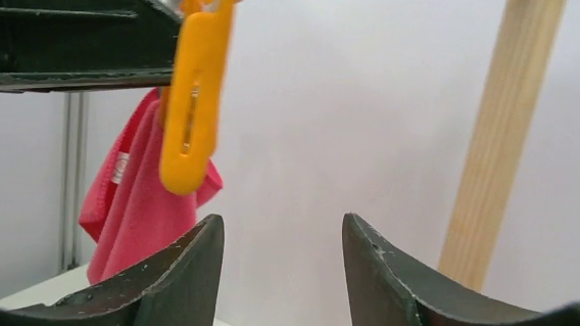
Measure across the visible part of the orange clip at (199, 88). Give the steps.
Actual size: about 1.5 cm
Edges: (170, 84), (220, 92)
Apparent size = sqrt((220 - 170)^2 + (92 - 84)^2) = 51 px
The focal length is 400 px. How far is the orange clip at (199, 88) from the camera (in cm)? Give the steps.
Distance = focal length * actual size / apparent size = 400 * 1.5 / 51 = 11.8 cm
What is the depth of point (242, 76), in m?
0.641
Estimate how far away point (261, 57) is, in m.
0.623
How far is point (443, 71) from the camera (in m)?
0.523
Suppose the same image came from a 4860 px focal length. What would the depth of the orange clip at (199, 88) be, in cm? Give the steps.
Distance = focal length * actual size / apparent size = 4860 * 1.5 / 51 = 142.9 cm
